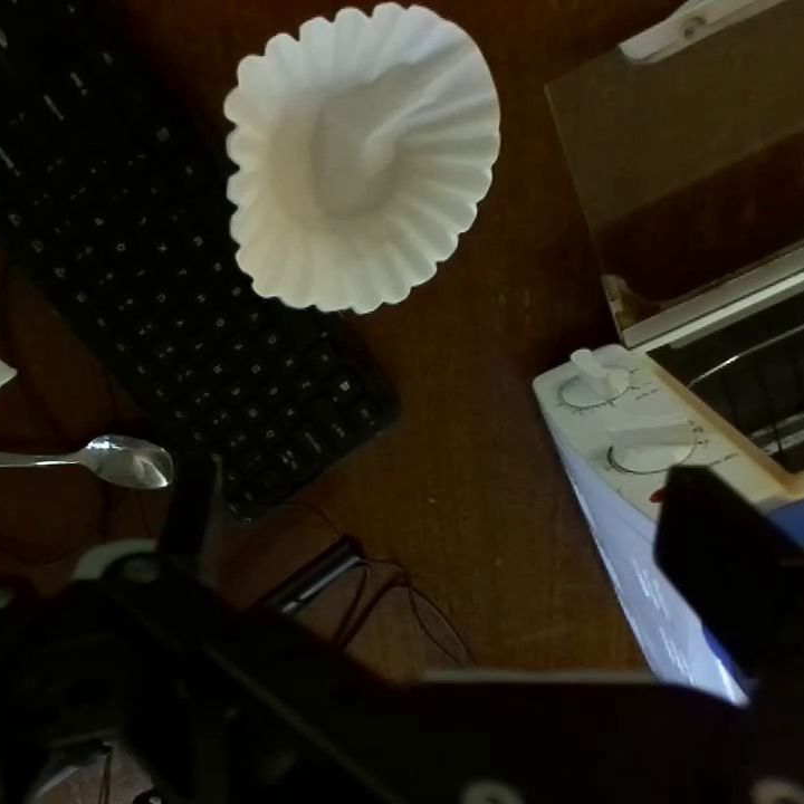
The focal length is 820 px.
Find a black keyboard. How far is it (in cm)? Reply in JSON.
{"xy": [97, 211], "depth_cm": 47.0}
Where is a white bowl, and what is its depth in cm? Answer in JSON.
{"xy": [361, 161], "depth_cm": 48.3}
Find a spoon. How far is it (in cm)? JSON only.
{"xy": [126, 460], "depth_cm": 54.3}
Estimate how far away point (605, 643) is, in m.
0.658
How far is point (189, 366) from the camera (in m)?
0.512
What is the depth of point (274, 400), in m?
0.527
